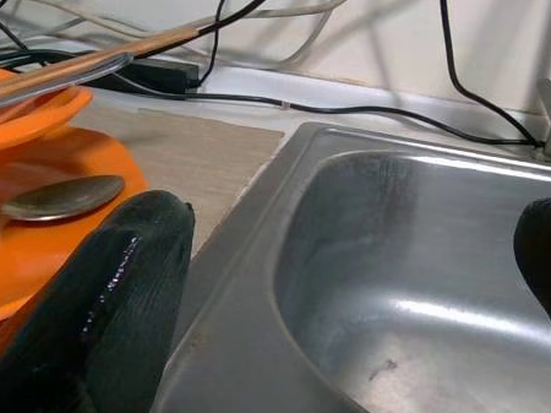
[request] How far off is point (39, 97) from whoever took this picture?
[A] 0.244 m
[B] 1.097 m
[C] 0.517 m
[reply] [A]
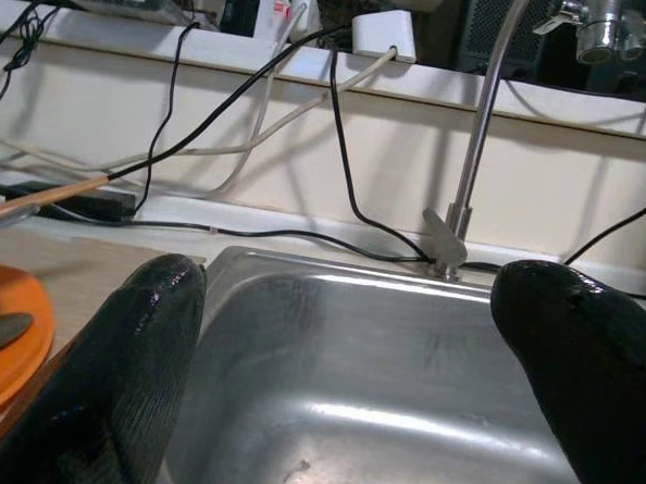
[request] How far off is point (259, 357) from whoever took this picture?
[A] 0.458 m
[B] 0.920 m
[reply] [A]
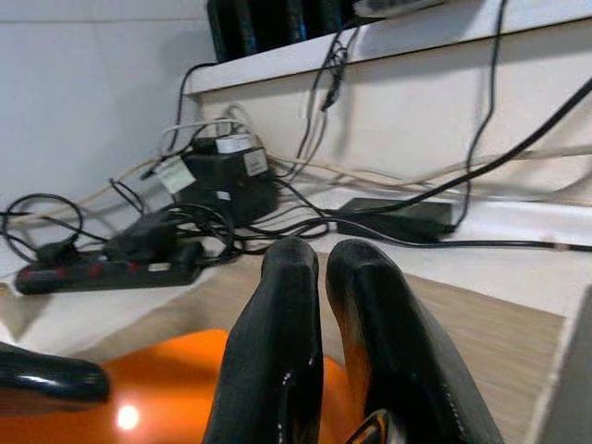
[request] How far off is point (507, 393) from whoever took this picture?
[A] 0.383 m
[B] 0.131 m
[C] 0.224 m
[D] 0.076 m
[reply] [C]
